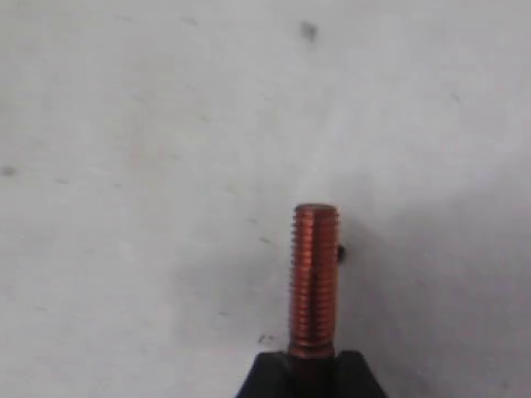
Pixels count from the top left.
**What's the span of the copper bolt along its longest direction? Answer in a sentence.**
Taking its longest dimension, the copper bolt measures about 28 millimeters.

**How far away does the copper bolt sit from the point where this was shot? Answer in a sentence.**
From the lens, the copper bolt is about 100 millimeters away.

